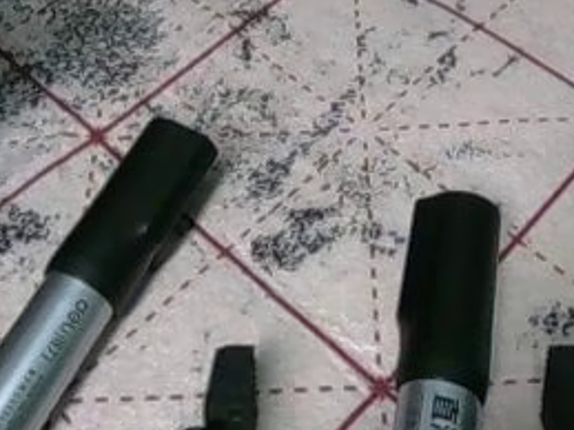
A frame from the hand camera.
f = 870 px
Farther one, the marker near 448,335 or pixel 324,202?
Pixel 324,202
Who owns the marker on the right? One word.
Unknown
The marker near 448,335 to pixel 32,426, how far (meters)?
0.09 m
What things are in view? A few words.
Two markers, gripper tips, a lined paper sheet
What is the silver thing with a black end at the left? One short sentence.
It is a marker with its black cap on.
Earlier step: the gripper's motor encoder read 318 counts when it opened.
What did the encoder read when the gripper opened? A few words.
318 counts
